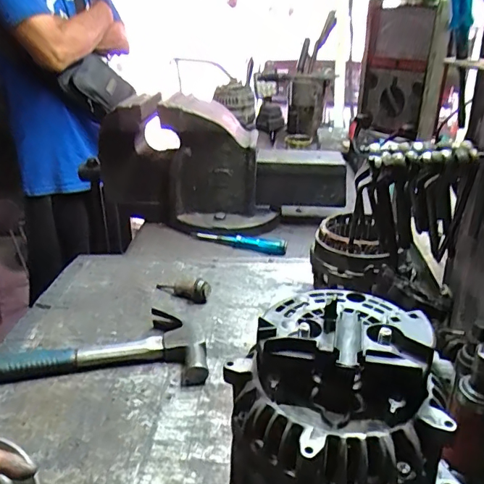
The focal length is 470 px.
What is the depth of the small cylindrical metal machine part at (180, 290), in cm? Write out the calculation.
Endpoints: (157, 284), (206, 302)
True size ≈ 8.1 cm
Size in pixels = √((206 - 157)² + (302 - 284)²) = 52 px
Distance from the camera = focal length · true size / size in pixels = 470 · 8.1 / 52 = 73.2 cm
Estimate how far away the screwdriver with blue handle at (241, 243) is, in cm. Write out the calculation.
Endpoints: (197, 238), (286, 248)
True size ≈ 18.1 cm
Size in pixels = √((286 - 197)² + (248 - 238)²) = 90 px
Distance from the camera = focal length · true size / size in pixels = 470 · 18.1 / 90 = 94.5 cm
